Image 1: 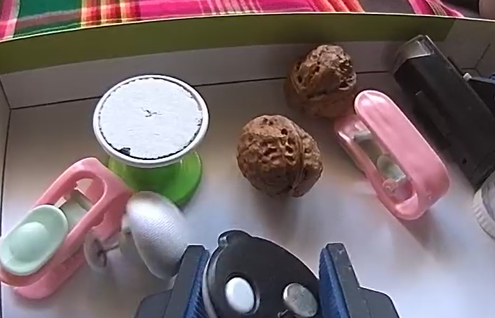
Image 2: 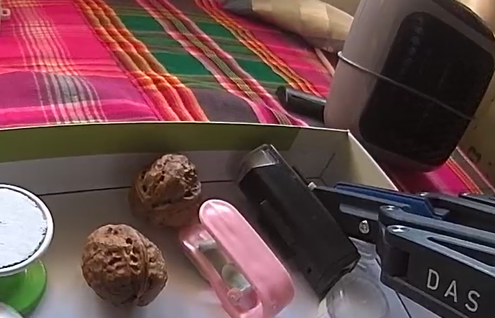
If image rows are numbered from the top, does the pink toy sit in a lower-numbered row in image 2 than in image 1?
No
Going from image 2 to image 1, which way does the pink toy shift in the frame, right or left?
Right
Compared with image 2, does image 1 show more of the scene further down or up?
Down
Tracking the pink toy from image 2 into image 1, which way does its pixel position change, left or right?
Right
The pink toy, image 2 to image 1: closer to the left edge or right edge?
Right edge
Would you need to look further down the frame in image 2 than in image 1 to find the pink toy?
Yes
